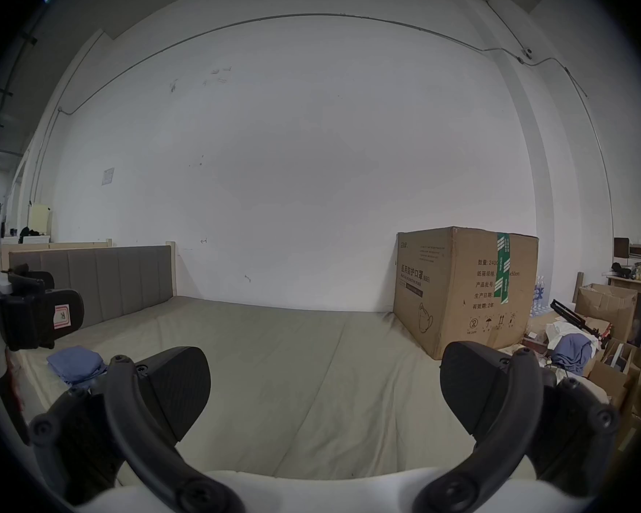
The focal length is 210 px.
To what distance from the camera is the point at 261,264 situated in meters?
1.256

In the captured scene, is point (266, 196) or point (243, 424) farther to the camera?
point (266, 196)

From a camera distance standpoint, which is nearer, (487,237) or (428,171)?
(487,237)

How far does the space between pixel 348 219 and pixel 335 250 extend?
203mm

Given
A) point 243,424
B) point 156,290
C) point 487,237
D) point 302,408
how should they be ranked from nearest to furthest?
point 243,424 < point 302,408 < point 487,237 < point 156,290

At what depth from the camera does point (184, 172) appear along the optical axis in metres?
1.225

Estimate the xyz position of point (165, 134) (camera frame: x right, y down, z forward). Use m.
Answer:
(-1.295, -0.998, 1.200)

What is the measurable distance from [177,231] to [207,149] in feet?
2.054

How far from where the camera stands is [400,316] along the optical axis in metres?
1.100

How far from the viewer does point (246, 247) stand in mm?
1253

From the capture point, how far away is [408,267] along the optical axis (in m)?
1.032

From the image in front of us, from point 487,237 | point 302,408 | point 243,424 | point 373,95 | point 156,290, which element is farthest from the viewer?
point 373,95

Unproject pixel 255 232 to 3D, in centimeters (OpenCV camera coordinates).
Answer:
(-40.3, -14.5, 124.6)

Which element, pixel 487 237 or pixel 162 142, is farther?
pixel 162 142

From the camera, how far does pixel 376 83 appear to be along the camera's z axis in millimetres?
1142

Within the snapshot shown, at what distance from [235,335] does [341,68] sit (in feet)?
6.159

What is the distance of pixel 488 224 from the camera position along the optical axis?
117.8cm

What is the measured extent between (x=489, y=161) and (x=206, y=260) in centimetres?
221.3

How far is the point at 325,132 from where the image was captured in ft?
3.903

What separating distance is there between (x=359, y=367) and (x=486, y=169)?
160.2 centimetres

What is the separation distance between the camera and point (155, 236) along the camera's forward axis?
4.112 feet

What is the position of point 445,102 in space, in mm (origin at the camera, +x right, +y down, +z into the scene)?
(976, -1190, 1120)

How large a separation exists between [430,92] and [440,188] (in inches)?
32.31
